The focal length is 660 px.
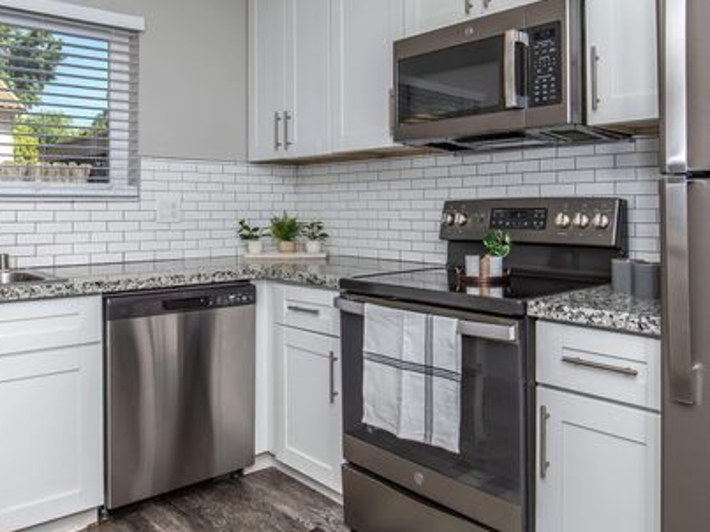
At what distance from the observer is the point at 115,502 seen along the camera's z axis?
8.35 feet

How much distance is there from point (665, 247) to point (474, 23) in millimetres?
1077

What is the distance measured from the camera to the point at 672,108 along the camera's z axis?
1.36m

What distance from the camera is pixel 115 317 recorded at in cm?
249

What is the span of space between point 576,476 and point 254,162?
243cm

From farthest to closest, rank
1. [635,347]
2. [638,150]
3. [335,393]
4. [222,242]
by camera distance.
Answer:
[222,242], [335,393], [638,150], [635,347]

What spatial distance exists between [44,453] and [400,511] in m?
1.25

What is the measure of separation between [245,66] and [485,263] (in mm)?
1990

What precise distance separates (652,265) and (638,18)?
70cm

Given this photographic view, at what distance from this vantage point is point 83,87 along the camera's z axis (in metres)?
3.06

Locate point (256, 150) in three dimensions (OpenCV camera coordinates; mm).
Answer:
(-510, -607, 3478)

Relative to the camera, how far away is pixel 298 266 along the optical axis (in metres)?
3.00

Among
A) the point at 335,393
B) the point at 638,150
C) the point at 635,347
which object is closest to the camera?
the point at 635,347

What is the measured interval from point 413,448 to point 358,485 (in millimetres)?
333

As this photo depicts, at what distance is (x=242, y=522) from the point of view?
2.52m

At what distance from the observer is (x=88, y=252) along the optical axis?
3.09m

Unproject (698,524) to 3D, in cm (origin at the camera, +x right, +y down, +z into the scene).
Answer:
(75, 56, 142)

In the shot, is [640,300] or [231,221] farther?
[231,221]

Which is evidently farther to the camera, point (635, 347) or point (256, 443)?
point (256, 443)

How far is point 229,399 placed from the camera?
281 centimetres

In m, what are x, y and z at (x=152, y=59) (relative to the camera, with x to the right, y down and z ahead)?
(-0.97, -1.00, 3.20)

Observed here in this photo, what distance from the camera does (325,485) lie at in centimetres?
268
